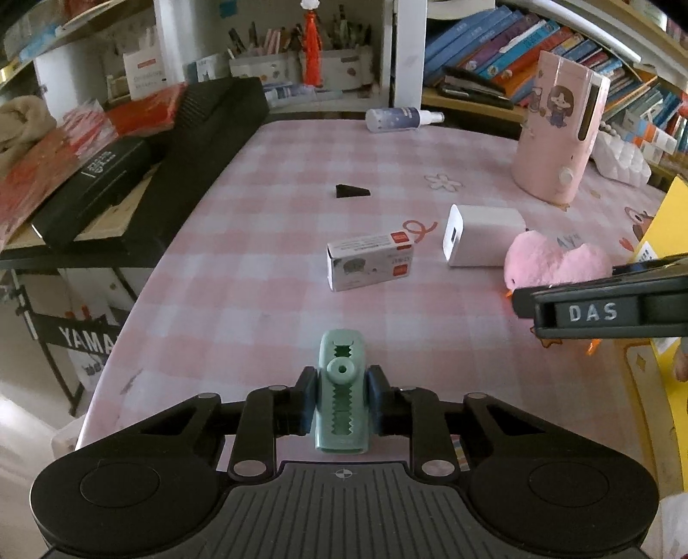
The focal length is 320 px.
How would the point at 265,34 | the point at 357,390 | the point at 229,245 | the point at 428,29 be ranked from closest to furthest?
the point at 357,390 < the point at 229,245 < the point at 428,29 < the point at 265,34

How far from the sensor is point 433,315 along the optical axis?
19.7cm

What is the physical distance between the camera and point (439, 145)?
0.37 m

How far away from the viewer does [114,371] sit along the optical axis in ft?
0.55

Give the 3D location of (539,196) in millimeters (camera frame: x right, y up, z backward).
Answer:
(213, 110, -295)

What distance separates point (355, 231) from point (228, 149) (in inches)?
8.44

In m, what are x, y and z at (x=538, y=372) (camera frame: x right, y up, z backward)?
(0.119, -0.046, -0.169)

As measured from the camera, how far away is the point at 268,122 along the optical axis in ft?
1.42

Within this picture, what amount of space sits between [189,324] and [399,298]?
139mm

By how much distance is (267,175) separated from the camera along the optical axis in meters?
0.32

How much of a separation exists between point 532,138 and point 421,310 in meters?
0.24

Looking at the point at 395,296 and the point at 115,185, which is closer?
the point at 395,296

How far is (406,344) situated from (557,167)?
0.26 metres

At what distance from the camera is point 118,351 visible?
0.584 ft

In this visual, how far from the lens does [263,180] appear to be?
309 mm

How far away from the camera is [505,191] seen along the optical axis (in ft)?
0.99

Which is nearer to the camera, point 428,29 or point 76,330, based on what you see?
point 428,29

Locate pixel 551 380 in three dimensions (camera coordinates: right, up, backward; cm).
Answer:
(12.7, -5.2, -16.4)

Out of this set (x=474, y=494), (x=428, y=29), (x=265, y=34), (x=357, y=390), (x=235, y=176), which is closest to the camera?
(x=474, y=494)

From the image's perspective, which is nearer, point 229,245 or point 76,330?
point 229,245

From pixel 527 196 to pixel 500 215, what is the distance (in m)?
0.14

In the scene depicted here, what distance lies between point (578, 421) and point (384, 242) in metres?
0.17

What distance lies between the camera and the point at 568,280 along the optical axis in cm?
15.6
